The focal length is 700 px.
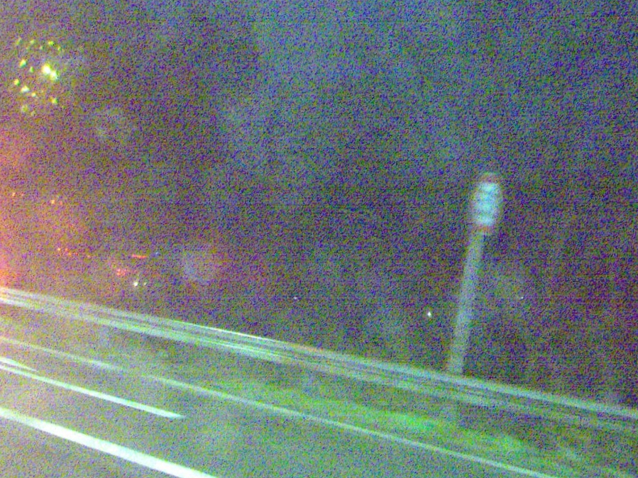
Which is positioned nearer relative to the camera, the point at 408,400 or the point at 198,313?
the point at 408,400

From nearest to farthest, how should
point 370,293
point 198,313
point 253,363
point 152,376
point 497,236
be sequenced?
point 497,236, point 152,376, point 253,363, point 370,293, point 198,313

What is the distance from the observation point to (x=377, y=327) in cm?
1444

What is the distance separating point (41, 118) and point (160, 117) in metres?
2.97

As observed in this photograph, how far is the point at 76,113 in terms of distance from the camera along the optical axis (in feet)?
61.7

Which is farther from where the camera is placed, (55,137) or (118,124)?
(55,137)

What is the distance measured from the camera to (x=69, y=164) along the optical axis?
60.1 ft

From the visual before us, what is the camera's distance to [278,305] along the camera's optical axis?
18.4 m

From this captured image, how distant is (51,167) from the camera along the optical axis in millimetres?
21512

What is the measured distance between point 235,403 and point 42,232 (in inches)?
518

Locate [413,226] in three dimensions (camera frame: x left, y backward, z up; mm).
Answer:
(-2102, -15720, 244)

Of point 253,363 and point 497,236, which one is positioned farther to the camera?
point 253,363

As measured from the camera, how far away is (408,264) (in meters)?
14.8

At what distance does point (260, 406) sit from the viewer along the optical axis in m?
8.99

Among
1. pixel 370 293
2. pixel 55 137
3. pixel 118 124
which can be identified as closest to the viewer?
pixel 370 293

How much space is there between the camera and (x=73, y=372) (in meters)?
9.54

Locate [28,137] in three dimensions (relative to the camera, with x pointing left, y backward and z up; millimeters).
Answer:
(7436, -18019, 2475)

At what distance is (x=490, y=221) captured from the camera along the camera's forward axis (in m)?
8.83

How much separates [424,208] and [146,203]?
27.8 feet

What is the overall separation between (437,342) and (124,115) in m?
11.0

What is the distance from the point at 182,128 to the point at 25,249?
205 inches

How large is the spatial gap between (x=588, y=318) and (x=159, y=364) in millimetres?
9115

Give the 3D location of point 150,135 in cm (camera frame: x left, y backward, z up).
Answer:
(509, -2131, 298)
